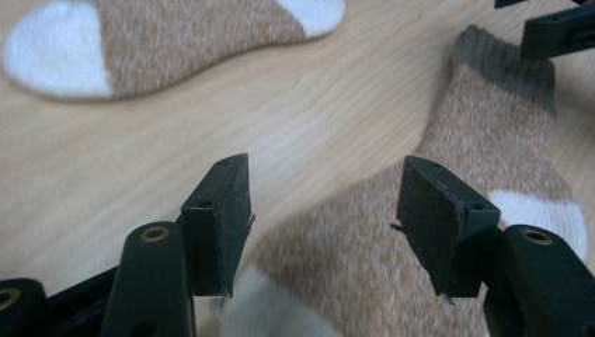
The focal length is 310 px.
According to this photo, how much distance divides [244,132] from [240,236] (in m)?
0.096

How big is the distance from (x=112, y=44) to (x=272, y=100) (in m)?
0.094

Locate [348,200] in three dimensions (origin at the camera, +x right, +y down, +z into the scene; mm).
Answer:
(27, 17, 164)

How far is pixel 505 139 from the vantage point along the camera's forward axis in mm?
201

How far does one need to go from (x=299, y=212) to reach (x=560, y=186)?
15.9 centimetres

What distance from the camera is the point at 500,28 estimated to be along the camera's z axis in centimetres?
29.8

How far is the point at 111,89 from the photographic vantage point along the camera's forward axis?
162mm

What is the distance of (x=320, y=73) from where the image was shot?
214 mm

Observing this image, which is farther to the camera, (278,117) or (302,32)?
(302,32)

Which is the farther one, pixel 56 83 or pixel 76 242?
pixel 56 83

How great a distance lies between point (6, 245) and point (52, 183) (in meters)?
0.030

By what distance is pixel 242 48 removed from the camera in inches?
7.86

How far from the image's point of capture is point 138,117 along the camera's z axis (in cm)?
16.7

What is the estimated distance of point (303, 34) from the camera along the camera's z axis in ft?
0.710

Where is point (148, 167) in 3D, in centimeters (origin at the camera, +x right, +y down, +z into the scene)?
(-7.6, -0.1, 15.4)

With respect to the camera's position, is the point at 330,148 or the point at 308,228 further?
the point at 330,148

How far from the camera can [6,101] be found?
0.515 ft
